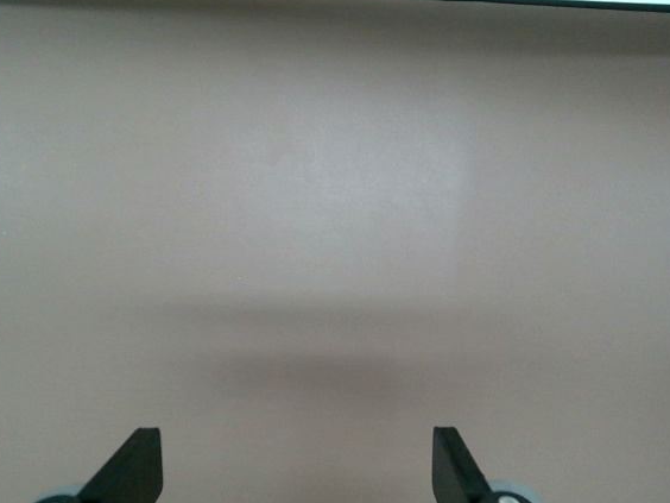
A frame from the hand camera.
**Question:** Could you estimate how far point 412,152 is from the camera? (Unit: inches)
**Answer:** I'd estimate 22.3 in.

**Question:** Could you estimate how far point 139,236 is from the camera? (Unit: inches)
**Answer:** Depth: 22.7 in.

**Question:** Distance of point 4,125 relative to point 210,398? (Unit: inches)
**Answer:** 16.9 in

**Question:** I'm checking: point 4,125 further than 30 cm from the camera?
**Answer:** Yes

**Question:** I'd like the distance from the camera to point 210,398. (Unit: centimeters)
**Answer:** Maybe 58.9 cm.

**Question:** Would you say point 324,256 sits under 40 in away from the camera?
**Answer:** Yes

